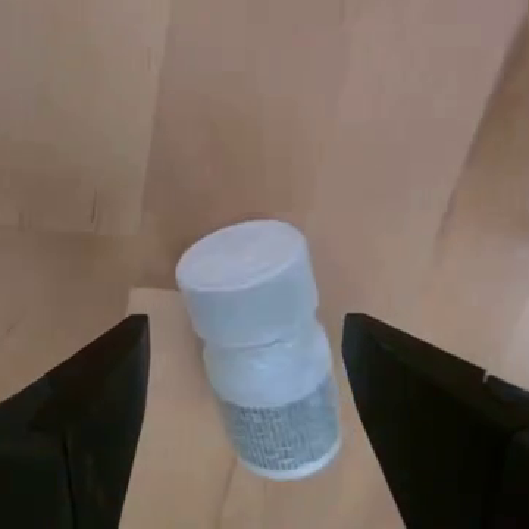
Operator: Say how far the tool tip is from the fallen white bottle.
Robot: 0.3 inches.
